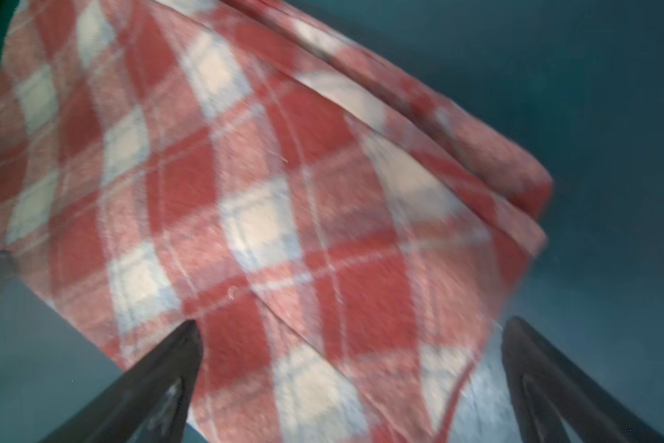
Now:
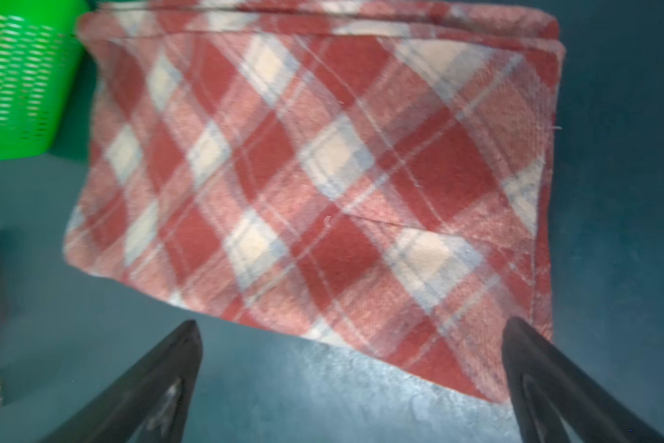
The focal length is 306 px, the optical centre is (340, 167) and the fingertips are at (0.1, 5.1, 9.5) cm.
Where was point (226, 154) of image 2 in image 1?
[143, 155]
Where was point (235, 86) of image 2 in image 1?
[172, 78]
